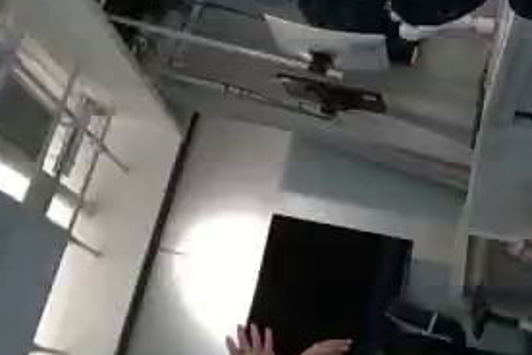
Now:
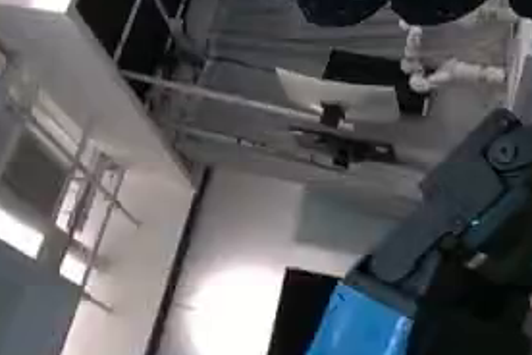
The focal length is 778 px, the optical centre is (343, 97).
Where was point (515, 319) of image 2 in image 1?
moved
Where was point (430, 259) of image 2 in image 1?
moved
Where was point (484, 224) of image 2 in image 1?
moved
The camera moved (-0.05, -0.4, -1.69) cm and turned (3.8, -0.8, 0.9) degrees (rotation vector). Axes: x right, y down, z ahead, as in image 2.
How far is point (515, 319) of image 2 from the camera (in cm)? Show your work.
Match in image 1: it moved, so can't triangulate
Estimated depth: about 21.7 cm
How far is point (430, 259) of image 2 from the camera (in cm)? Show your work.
Match in image 1: it moved, so can't triangulate
Estimated depth: about 20.3 cm
